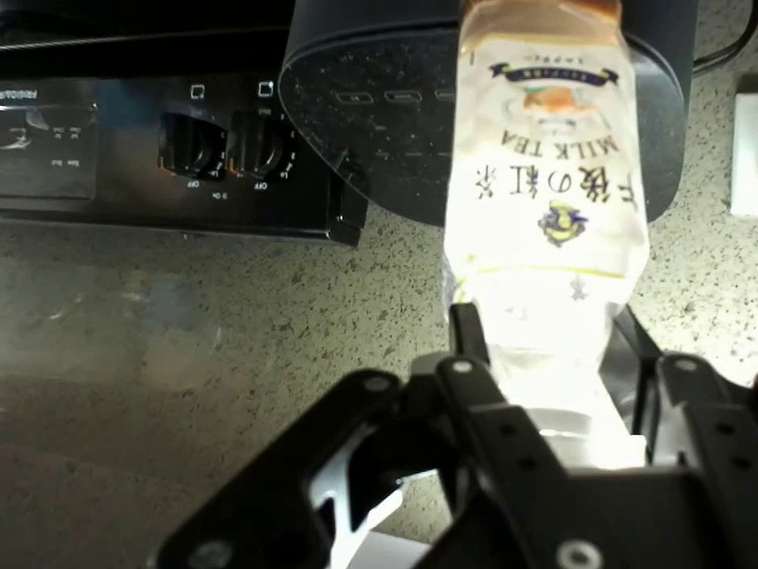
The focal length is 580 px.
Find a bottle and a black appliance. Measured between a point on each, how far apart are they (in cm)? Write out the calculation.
Bottle: pixel (545, 206), depth: about 16.4 cm
Black appliance: pixel (369, 62), depth: about 31.7 cm
Offset across the image: about 12.1 cm
Depth offset = 31.7 - 16.4 = 15.3 cm
Distance = sqrt(offset across the image^2 + depth offset^2) = sqrt(12.1^2 + 15.3^2) = 19.5 cm
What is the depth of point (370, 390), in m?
0.115
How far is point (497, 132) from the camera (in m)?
0.174
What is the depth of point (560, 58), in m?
0.181
